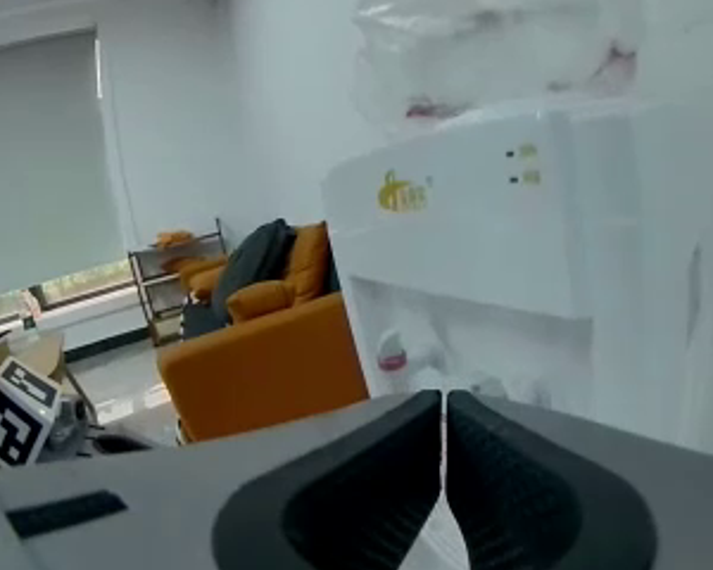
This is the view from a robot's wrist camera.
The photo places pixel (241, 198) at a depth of nine feet.
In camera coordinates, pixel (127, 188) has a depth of eight feet.
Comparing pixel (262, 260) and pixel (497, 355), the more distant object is pixel (262, 260).
